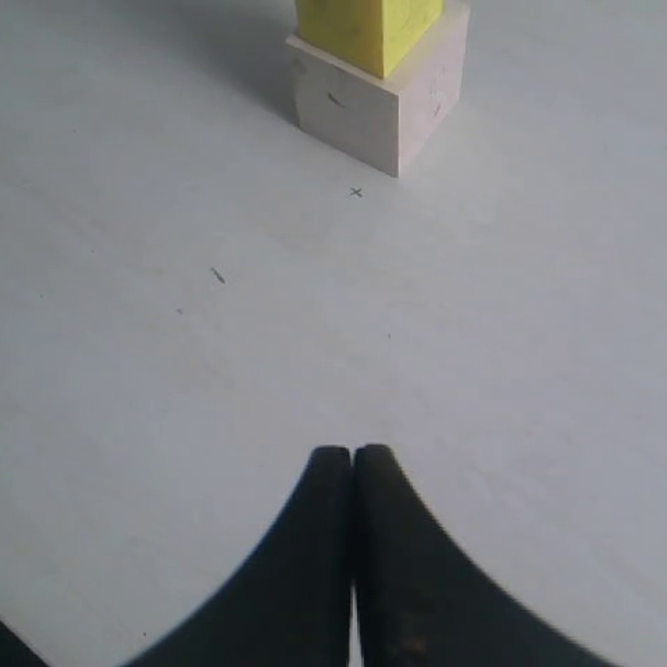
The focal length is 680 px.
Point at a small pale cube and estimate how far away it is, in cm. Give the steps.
Position in the image: (368, 117)
Endpoints: (297, 115), (461, 81)
Size in the image = sqrt((461 - 297)^2 + (115 - 81)^2) = 167 px
True size: about 11.1 cm
Distance from the camera = focal length * true size / size in the image = 680 * 11.1 / 167 = 45.2 cm
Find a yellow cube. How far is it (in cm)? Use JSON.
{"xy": [368, 34], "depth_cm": 36.6}
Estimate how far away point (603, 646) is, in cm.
33.1
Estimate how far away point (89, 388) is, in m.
0.41
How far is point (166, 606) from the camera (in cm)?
35.4
